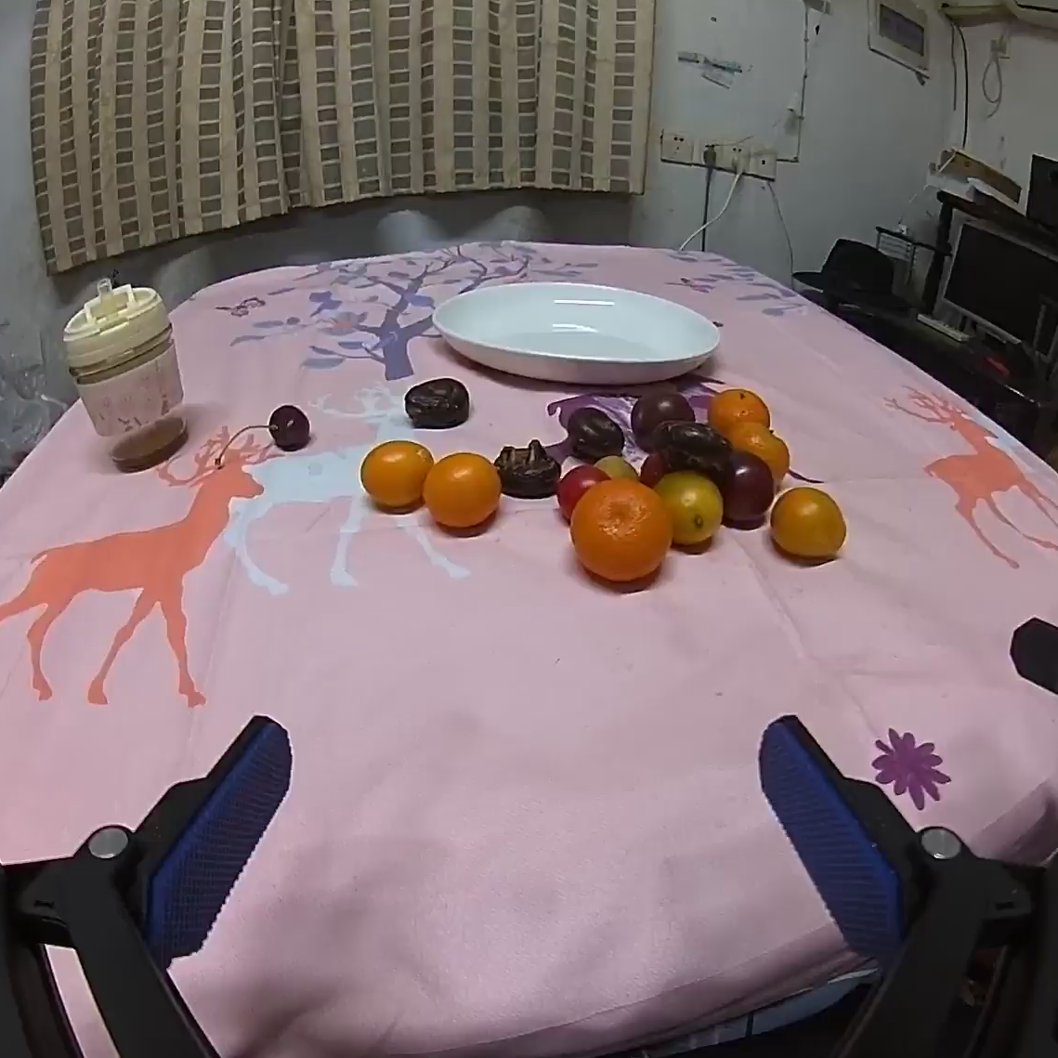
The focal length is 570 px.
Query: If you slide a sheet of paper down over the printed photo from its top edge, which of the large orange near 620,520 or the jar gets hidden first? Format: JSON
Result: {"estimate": "the jar"}
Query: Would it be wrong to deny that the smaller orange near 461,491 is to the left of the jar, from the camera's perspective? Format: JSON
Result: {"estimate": "no"}
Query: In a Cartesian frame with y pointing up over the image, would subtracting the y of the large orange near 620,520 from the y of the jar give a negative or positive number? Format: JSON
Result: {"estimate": "positive"}
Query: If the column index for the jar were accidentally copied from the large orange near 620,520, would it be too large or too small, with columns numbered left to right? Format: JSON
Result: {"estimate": "too large"}
